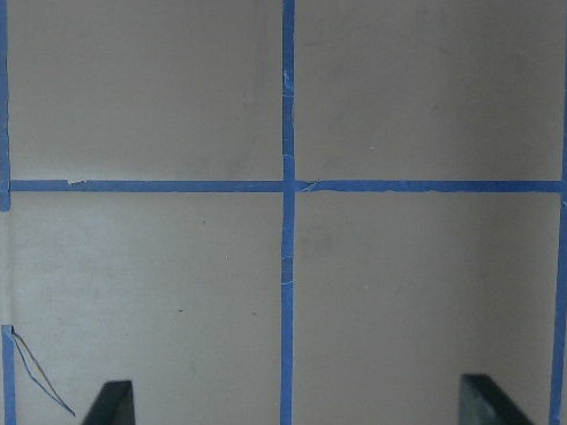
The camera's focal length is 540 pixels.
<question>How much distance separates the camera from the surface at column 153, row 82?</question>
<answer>44.9 cm.</answer>
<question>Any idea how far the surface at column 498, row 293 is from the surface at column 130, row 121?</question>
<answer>35.2 cm.</answer>
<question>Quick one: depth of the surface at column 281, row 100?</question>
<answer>45.5 cm.</answer>
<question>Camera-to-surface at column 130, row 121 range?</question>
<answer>45.1 cm.</answer>
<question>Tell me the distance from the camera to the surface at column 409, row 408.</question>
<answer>48.8 cm.</answer>
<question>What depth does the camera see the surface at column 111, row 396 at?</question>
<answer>13.3 cm.</answer>
